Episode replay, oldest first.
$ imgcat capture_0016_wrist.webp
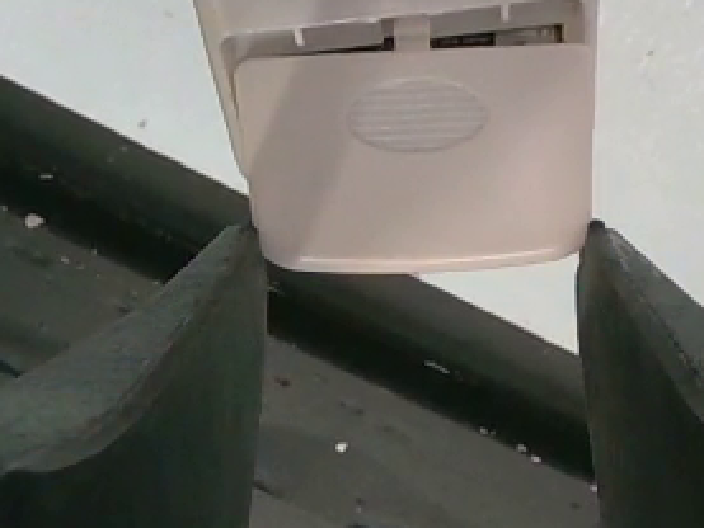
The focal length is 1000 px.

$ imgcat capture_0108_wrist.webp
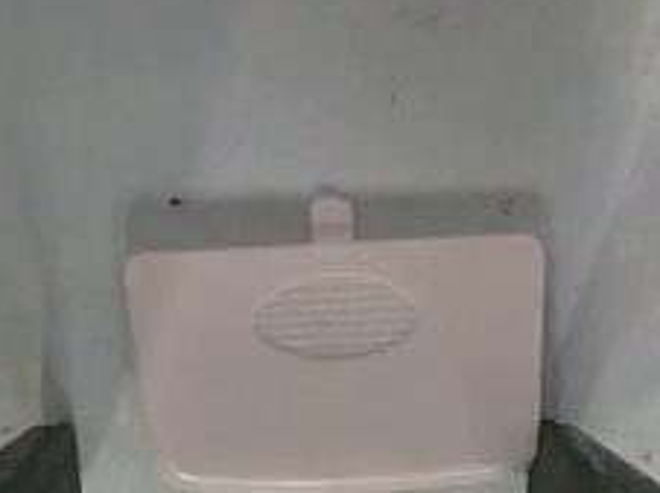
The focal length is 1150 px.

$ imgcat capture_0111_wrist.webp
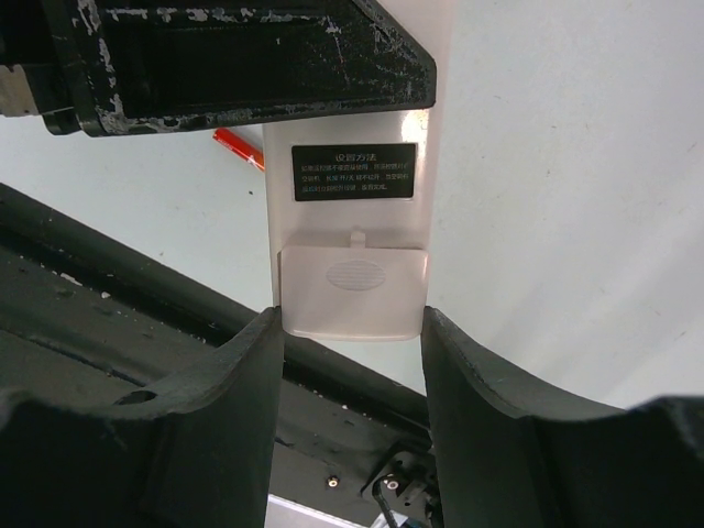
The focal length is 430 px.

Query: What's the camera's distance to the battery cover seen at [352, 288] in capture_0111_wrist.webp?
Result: 14.6cm
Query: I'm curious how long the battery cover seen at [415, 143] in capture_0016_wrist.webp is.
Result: 4.9cm
